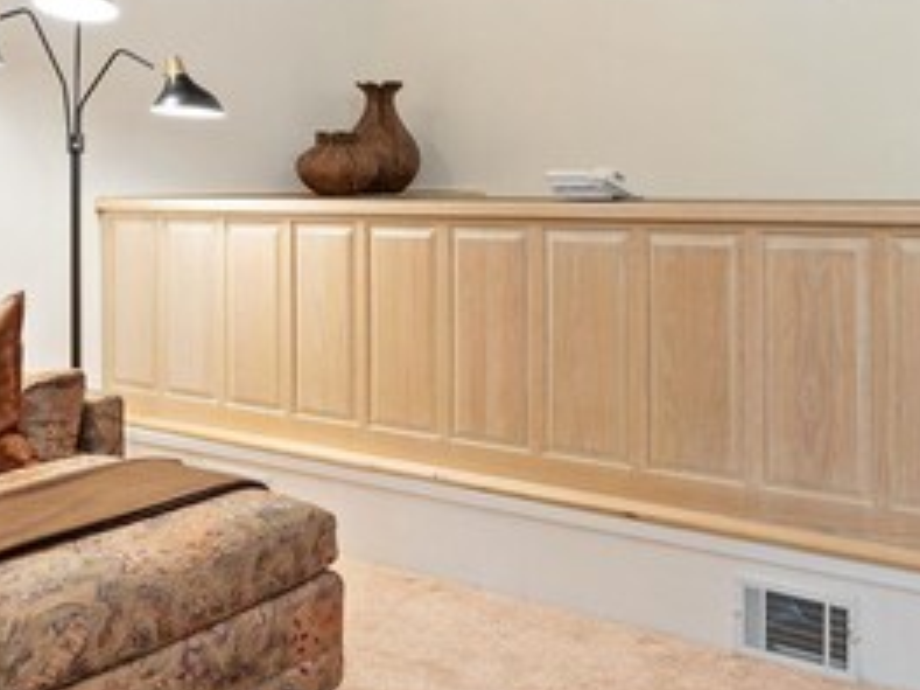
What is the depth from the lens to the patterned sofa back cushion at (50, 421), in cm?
286.8
